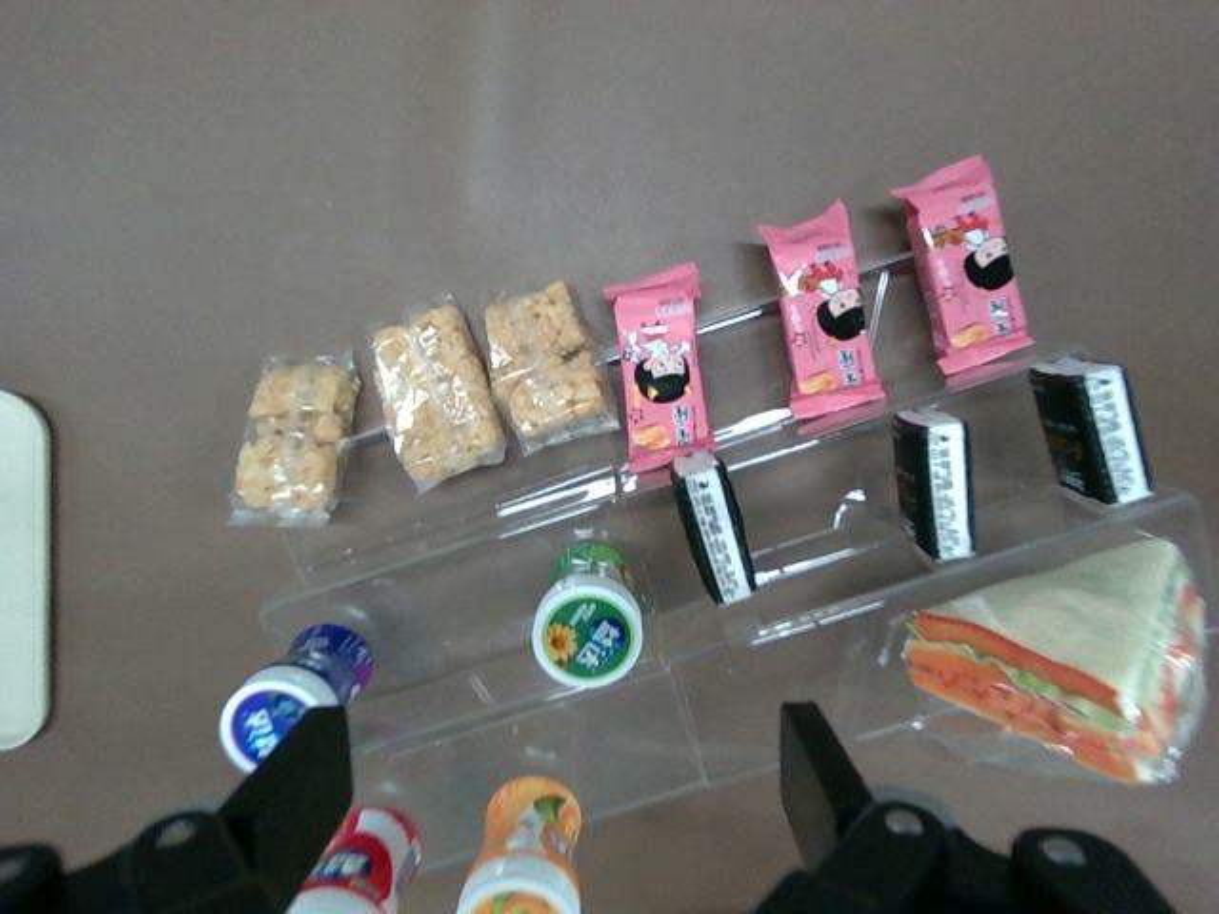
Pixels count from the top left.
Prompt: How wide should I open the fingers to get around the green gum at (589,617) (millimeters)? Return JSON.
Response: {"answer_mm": 52}

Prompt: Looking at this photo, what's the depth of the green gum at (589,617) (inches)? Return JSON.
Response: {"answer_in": 14.3}

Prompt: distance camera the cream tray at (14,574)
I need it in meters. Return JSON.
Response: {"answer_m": 0.527}

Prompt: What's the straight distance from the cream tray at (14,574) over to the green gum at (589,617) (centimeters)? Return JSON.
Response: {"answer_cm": 45.4}

